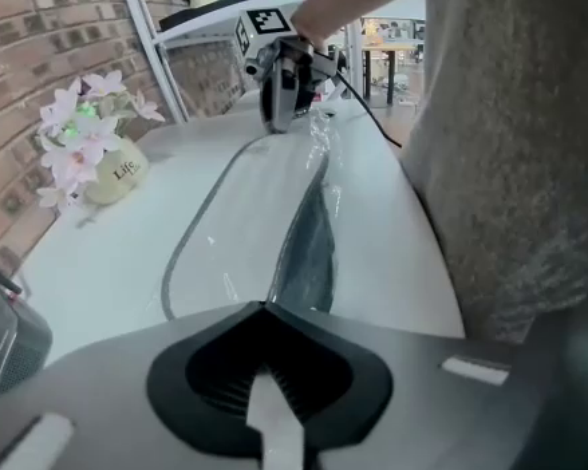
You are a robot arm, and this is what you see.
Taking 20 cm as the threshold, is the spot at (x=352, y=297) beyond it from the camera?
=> nope
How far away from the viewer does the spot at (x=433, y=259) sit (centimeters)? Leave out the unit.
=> 16.1
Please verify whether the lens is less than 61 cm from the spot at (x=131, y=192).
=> yep
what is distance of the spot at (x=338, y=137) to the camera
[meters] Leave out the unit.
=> 0.295
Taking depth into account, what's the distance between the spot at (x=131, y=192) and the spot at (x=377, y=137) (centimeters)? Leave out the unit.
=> 41.1
